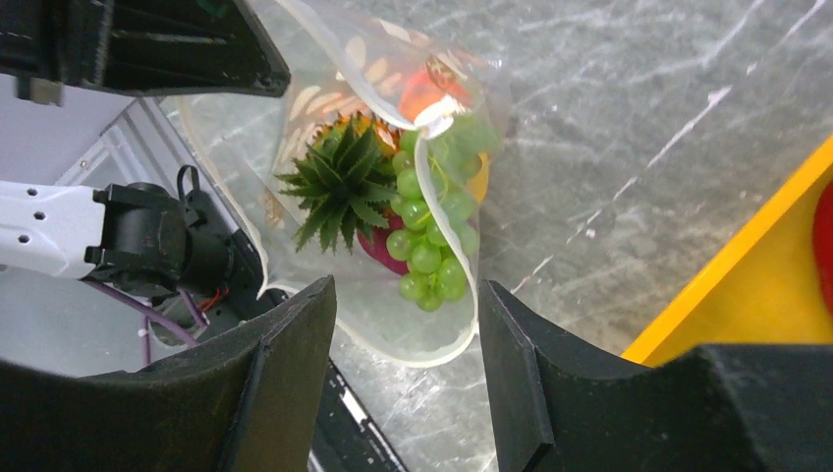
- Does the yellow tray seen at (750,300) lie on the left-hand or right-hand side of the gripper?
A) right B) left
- A
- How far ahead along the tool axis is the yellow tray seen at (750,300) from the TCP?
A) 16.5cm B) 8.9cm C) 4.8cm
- B
